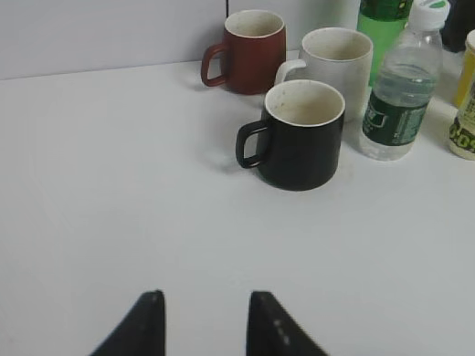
L/R offset from the gripper to the bottle at [405, 86] = Right: 8.0 in
the bottle at [405, 86] range from camera = 17.7 in
hand-cam up/down offset from the tool axis to the bottle at [405, 86] = Up: 0.9 in
